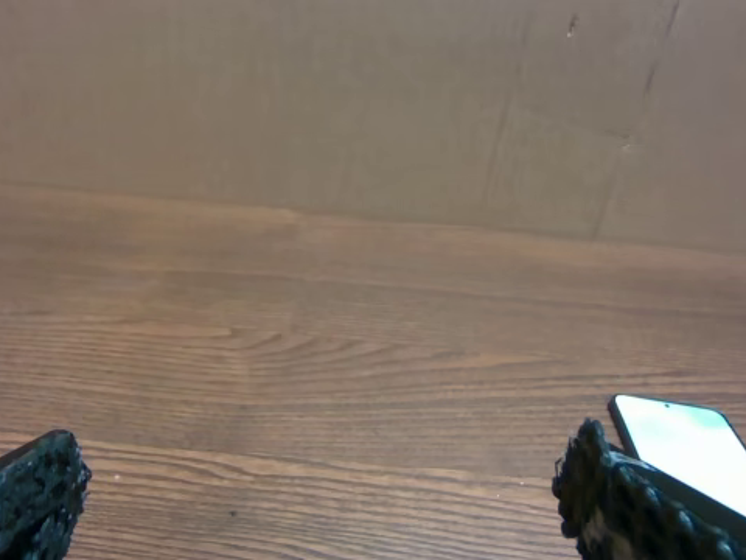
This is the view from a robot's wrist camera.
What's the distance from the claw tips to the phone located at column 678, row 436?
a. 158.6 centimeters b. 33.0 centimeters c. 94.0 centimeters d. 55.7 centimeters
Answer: b
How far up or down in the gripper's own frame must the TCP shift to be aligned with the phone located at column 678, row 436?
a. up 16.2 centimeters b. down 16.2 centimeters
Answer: b
